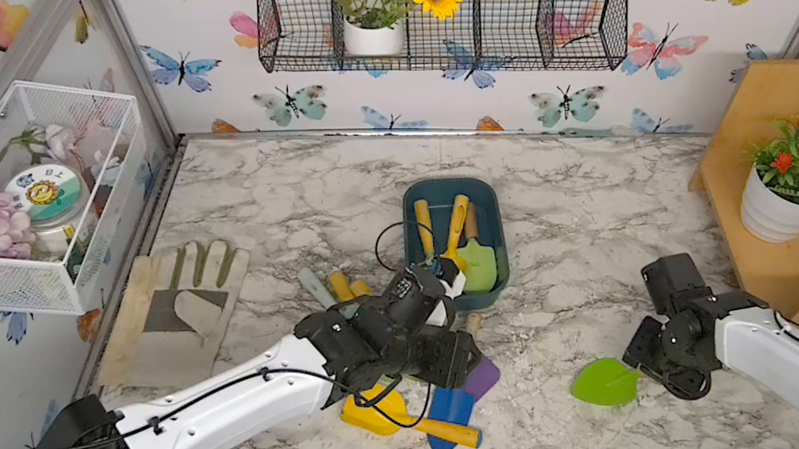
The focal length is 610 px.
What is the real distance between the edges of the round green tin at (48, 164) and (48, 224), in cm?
7.5
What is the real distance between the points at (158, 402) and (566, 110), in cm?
96.6
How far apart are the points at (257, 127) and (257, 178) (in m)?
0.143
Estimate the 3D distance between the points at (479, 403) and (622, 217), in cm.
44.3
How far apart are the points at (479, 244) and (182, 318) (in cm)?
49.4
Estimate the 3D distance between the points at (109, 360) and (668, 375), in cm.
81.4
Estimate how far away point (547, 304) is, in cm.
100.2
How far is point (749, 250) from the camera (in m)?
0.983
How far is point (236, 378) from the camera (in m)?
0.509
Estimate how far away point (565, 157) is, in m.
1.203
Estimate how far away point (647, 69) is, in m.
1.151
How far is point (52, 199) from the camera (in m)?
0.662
